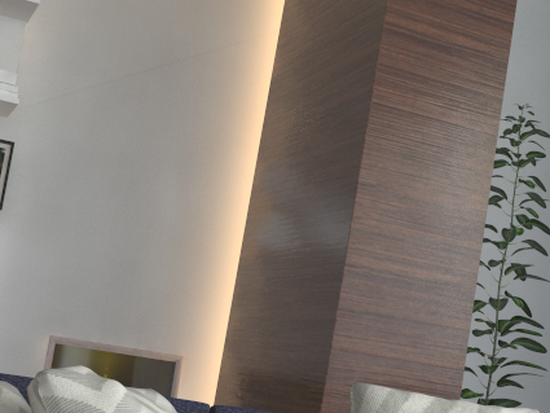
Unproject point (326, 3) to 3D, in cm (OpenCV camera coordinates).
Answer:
(18, -72, 405)

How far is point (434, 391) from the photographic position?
3467 millimetres

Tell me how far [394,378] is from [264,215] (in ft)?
3.28

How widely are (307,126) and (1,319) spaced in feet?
4.27

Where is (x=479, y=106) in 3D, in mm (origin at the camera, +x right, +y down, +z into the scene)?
(651, -318, 3602)

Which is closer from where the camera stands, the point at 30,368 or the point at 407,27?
the point at 407,27

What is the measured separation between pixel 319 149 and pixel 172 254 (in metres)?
0.90

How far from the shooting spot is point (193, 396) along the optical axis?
4.41 metres

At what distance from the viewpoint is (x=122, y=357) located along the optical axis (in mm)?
4325

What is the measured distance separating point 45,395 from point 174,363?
8.41 ft

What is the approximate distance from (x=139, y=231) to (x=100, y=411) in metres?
2.56

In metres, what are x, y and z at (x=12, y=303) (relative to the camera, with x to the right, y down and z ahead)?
(-0.94, 0.35, 4.22)

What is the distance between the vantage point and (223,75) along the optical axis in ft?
14.9

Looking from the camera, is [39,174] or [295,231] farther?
[39,174]

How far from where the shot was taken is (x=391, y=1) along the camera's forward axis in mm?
3525

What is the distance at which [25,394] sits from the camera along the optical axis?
213 centimetres

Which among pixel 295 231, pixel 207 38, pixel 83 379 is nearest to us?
pixel 83 379

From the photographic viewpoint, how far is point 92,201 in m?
4.34

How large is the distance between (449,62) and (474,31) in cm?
14

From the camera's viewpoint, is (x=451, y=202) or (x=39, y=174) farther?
(x=39, y=174)

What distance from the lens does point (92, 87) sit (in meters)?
4.38

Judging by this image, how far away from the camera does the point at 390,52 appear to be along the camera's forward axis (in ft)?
11.5

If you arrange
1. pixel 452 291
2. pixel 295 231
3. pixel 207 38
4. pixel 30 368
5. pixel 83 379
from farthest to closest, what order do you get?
pixel 207 38
pixel 30 368
pixel 295 231
pixel 452 291
pixel 83 379
